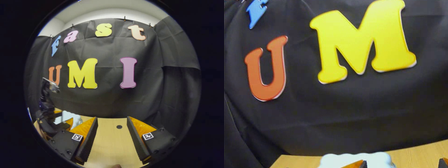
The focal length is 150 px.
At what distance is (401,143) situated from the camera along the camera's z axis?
0.469 metres

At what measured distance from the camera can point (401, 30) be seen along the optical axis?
410 millimetres

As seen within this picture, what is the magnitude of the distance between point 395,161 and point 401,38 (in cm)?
47.7

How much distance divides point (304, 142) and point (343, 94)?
323 millimetres

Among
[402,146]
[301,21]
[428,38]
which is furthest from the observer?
[301,21]

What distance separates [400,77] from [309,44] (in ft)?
1.189

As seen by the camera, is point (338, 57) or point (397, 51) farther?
point (338, 57)

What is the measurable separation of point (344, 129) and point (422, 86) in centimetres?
33.6

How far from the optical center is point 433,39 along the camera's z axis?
0.374 m

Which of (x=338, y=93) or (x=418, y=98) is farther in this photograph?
(x=338, y=93)

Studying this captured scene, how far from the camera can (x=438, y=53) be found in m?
0.373

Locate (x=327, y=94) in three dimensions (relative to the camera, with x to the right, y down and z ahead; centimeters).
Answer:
(-3.1, 4.0, 52.5)

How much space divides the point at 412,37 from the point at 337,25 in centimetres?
26.4

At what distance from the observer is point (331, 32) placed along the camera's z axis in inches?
19.57

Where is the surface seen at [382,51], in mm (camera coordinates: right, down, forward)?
(140, -119, 437)

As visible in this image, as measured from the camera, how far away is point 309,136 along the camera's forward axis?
0.589 metres

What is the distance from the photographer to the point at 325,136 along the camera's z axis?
0.562m

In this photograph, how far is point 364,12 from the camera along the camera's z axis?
0.453 m

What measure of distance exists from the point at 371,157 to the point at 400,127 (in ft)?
0.807

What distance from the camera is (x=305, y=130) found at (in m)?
0.591

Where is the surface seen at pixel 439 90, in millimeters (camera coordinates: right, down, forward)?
(333, 17, 384)

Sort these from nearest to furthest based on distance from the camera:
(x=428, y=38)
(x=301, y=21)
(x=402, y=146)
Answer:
1. (x=428, y=38)
2. (x=402, y=146)
3. (x=301, y=21)

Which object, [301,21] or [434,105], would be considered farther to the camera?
[301,21]
